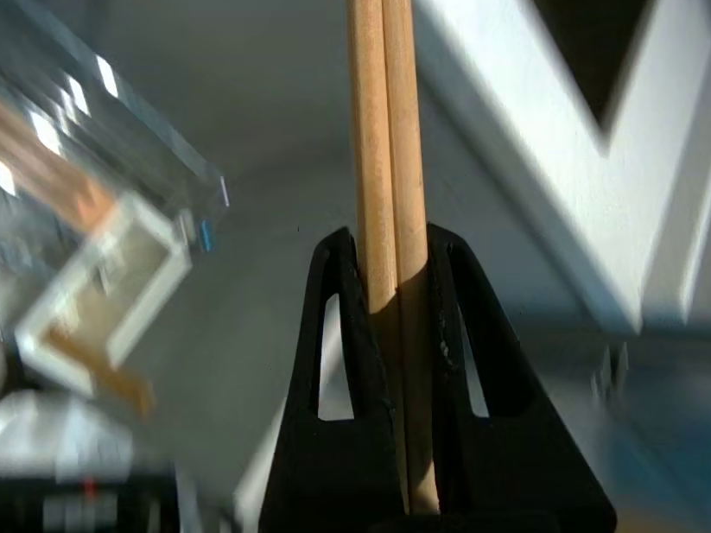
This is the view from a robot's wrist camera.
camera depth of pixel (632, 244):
64 cm
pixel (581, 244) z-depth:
57 cm
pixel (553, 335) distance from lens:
72 cm
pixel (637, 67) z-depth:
67 cm
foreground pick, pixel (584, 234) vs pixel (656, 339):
pixel (584, 234)
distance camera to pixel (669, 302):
61 cm
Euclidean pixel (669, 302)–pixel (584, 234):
15 cm
